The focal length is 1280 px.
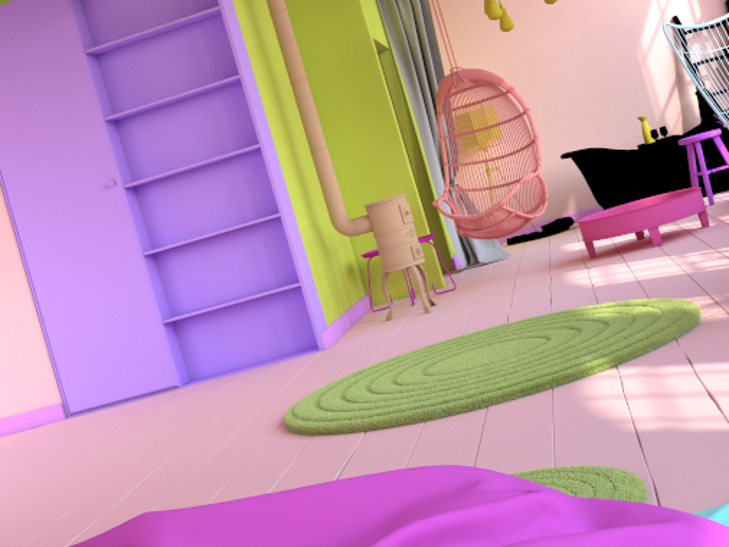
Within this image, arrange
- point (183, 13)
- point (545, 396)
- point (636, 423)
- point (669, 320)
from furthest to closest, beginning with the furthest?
point (183, 13) > point (669, 320) > point (545, 396) > point (636, 423)

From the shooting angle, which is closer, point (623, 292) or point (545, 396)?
point (545, 396)

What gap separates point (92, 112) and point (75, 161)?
35 cm

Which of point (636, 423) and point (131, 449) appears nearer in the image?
point (636, 423)

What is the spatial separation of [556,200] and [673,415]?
955cm

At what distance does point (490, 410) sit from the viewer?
4.84 meters

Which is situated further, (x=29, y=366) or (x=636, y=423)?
(x=29, y=366)

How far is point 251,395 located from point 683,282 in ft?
7.87

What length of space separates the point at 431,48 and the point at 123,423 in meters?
5.45

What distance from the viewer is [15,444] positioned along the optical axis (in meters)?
8.02

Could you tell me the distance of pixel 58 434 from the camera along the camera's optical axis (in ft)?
25.9

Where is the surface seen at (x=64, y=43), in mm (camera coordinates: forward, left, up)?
(8346, 2006, 1533)

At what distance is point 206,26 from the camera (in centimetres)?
845

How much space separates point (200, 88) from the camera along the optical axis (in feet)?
27.1

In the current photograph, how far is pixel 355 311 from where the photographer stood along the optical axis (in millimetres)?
9707

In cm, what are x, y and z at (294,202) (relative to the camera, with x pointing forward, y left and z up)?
(870, 48, 49)

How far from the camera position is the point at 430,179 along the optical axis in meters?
11.9

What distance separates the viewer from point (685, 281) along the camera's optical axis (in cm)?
682

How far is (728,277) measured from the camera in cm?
654

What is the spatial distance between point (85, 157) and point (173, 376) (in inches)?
61.9

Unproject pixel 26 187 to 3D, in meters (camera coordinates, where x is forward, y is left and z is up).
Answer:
(8.48, 2.28, 0.58)

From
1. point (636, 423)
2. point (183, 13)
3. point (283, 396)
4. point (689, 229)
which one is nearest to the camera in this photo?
point (636, 423)

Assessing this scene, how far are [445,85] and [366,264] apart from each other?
1.63 m
